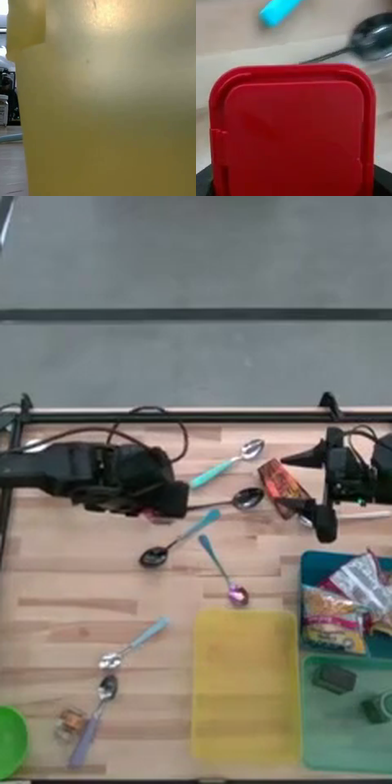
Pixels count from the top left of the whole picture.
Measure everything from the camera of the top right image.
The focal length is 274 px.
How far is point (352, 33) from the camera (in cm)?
28.0
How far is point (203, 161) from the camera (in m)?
0.24
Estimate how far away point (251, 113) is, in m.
0.07
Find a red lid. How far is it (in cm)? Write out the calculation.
Pixel: (293, 165)
Endpoints: (213, 166), (373, 166)
Apparent size = 373 − 213 = 160 px
Actual size ≈ 4.6 cm
Depth = focal length × actual size / apparent size = 274 × 4.6 / 160 = 7.9 cm
